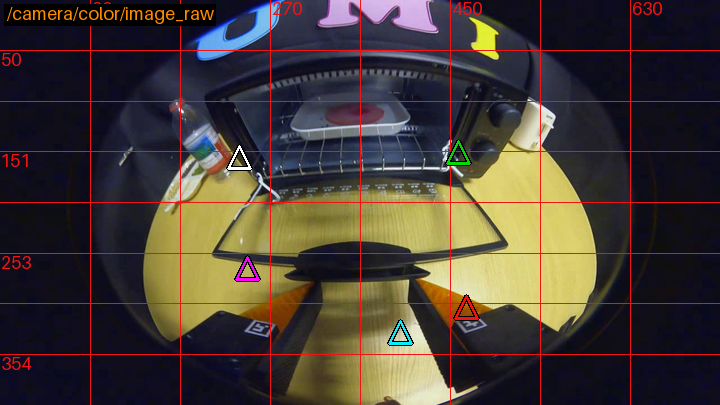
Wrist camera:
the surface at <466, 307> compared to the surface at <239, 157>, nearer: The surface at <466, 307>.
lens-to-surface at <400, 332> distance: 14.1 cm.
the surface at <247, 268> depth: 17.5 cm.
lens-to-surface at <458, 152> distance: 19.9 cm.
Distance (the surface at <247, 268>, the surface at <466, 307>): 22.9 cm.
